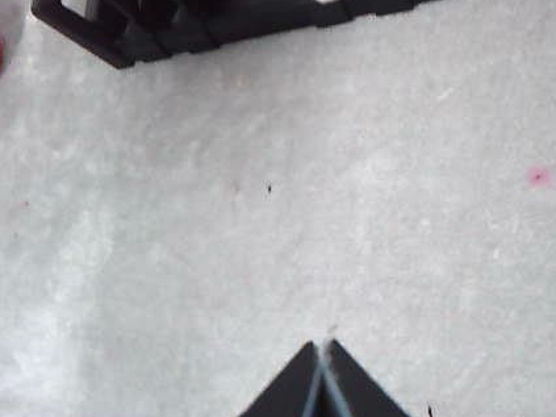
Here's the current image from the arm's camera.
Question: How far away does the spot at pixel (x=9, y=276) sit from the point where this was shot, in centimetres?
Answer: 48.2cm

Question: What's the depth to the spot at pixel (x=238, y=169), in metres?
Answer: 0.401m

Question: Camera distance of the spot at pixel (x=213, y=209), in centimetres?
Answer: 40.2cm

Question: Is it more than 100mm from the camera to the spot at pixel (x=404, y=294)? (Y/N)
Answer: Y

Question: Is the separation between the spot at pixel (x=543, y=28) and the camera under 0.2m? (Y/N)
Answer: N

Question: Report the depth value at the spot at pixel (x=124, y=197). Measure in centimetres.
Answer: 44.5cm

